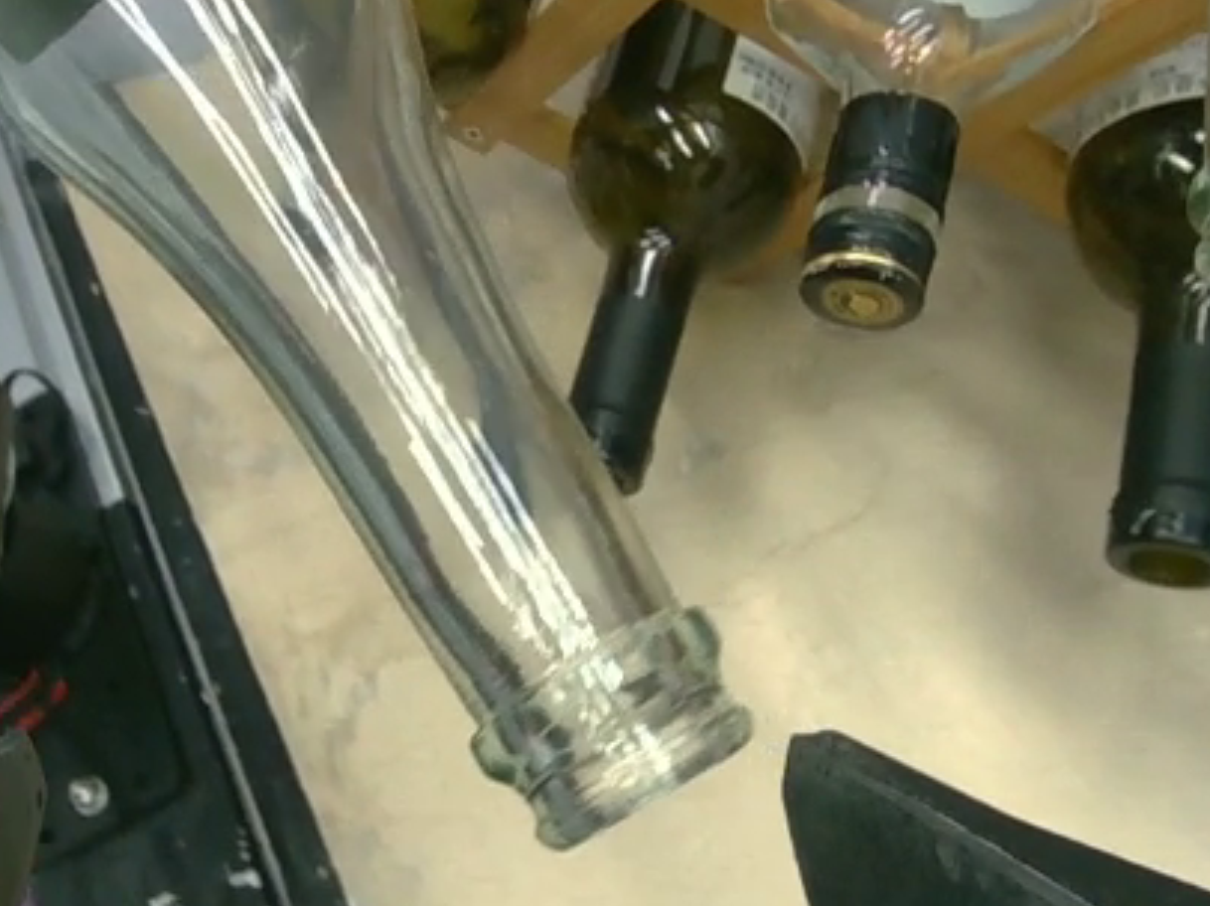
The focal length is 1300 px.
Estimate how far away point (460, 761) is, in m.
0.437
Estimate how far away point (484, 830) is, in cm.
42.3
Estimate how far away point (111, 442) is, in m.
0.552
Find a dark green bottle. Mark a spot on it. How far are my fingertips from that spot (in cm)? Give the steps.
Where the fingertips would meet: at (410, 750), depth ≈ 14.6 cm
Dark green bottle: at (1193, 377), depth ≈ 32.0 cm
Ahead = object depth - fingertip depth = 32.0 - 14.6 = 17.4 cm
Right of the fingertips ≈ 19.3 cm
Down from the fingertips ≈ -4.9 cm
Straight-line distance = √(ahead² + right² + down²) = √(17.4² + 19.3² + (-4.9)²) = 26.4 cm
